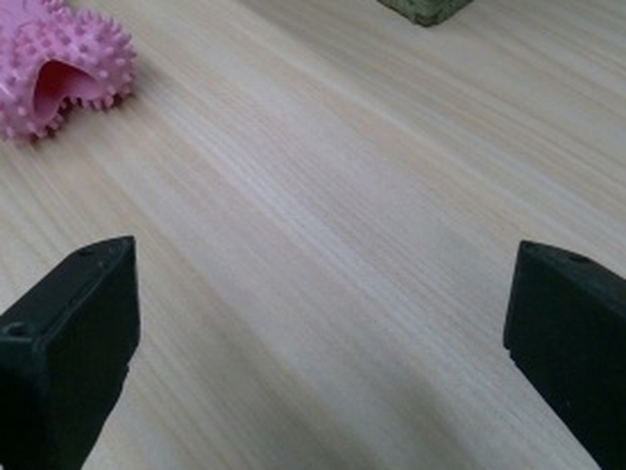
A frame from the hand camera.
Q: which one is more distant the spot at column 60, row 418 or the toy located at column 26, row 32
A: the toy located at column 26, row 32
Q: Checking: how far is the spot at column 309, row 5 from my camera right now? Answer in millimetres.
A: ~206 mm
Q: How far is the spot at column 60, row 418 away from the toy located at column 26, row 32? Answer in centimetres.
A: ~14.5 cm
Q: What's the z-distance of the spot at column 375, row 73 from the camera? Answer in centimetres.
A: ~18.7 cm
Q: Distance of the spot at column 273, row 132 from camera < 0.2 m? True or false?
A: true
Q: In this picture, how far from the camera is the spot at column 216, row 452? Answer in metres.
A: ~0.122 m
